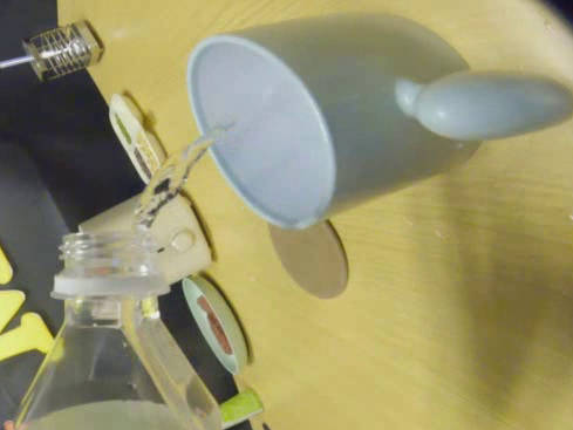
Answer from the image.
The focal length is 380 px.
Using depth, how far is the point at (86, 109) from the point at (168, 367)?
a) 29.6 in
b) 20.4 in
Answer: a
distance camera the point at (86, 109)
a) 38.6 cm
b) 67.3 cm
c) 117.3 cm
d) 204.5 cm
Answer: b
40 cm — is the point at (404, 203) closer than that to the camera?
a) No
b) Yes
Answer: b
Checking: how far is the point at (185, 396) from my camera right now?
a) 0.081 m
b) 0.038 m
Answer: a
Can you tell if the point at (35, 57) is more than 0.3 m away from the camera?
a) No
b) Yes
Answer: b
